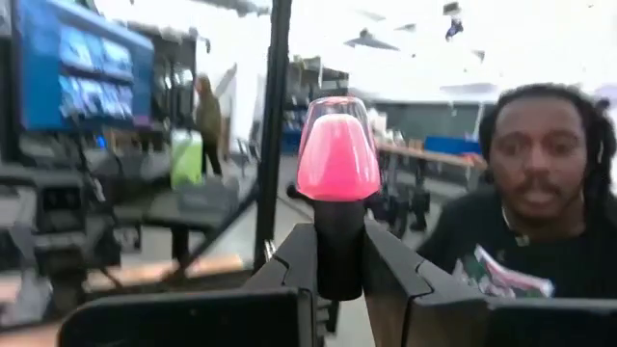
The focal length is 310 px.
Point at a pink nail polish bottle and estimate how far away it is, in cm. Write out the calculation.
Position in the image: (337, 154)
Edge pixels: (338, 97), (338, 299)
Size in pixels = 299 - 97 = 202 px
Physical size ~ 6.2 cm
Depth = focal length * physical size / size in pixels = 310 * 6.2 / 202 = 9.5 cm
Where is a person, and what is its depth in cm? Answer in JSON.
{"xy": [541, 213], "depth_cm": 56.5}
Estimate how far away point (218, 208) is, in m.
1.008
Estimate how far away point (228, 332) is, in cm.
3.7
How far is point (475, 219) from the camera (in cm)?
68.6
